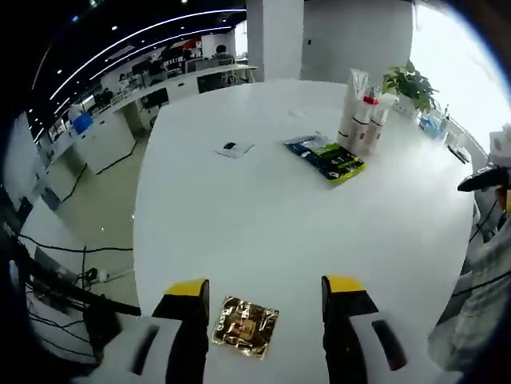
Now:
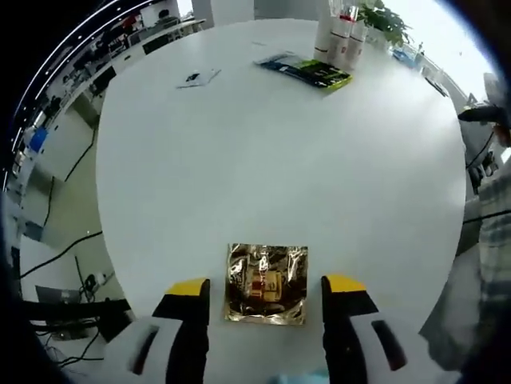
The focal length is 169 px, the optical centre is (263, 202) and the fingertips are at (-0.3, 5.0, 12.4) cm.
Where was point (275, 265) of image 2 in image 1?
[253, 317]
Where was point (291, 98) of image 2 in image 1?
[305, 186]
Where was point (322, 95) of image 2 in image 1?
[332, 186]
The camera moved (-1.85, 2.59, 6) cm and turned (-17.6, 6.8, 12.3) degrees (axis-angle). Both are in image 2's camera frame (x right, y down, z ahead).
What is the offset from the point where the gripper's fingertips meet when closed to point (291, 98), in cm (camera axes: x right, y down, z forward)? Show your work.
Match in image 1: (305, 186)
Lens distortion: too large to triangulate
Estimated depth ≈ 19.1 cm
Right of the camera ≈ 3.8 cm
Down from the camera ≈ -13.7 cm
From the fingertips = (right, down, depth) − fingertips = (3.8, -13.7, 19.1) − (-0.3, 5.0, 12.4) = (4.1, -18.7, 6.7) cm
Would the fingertips close on that exact spot? no
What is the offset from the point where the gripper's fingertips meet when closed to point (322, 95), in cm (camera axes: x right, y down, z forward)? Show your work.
Match in image 1: (332, 186)
Lens distortion: too large to triangulate
Estimated depth ≈ 19.6 cm
Right of the camera ≈ 8.5 cm
Down from the camera ≈ -15.3 cm
From the fingertips = (right, down, depth) − fingertips = (8.5, -15.3, 19.6) − (-0.3, 5.0, 12.4) = (8.8, -20.3, 7.2) cm
Would the fingertips close on that exact spot? no
